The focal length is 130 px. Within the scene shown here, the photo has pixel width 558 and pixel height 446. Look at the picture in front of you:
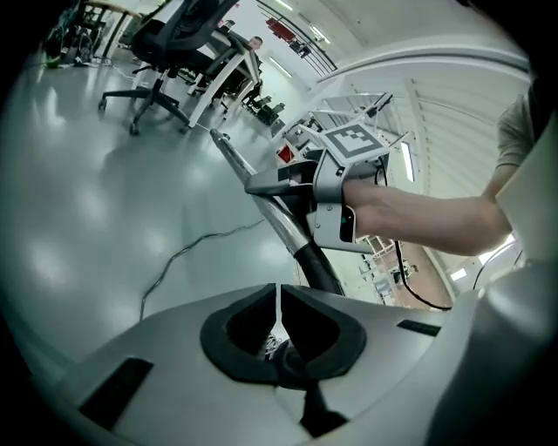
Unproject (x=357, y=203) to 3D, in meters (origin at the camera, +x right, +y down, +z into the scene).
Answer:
(0.089, -0.020, 0.138)

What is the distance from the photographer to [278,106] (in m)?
4.350

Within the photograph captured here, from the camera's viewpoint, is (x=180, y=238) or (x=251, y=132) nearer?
(x=180, y=238)

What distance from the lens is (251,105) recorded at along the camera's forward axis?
442.3 centimetres

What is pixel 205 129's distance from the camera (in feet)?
3.274

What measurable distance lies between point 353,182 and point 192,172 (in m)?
0.778

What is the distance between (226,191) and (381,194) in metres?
0.785

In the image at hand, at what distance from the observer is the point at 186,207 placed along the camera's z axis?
501 mm

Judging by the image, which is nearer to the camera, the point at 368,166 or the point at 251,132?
the point at 368,166

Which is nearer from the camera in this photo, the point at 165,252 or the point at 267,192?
the point at 267,192

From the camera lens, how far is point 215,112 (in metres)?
1.504

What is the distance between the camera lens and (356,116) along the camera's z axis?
1023 mm

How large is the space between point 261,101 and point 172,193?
6.093m

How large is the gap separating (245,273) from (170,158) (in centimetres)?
71.9

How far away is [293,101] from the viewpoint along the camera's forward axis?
446.7 centimetres

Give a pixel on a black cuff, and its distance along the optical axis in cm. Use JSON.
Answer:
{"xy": [318, 266], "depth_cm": 14.4}

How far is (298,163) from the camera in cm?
15.4

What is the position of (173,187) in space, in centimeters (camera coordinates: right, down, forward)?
(-47.7, -15.2, 49.6)
